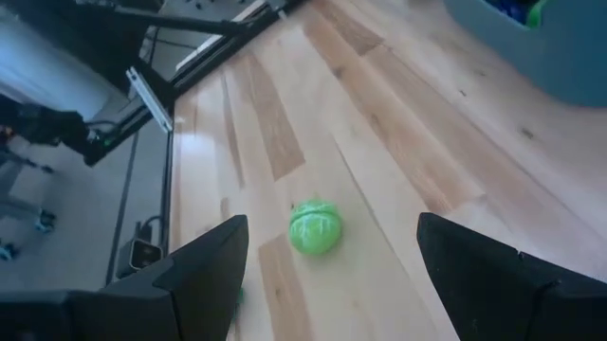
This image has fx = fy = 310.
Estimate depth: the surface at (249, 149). 449 mm
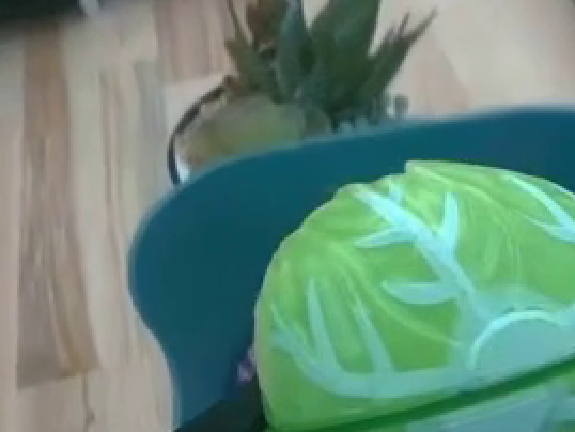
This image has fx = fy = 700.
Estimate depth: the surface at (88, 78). 463 mm
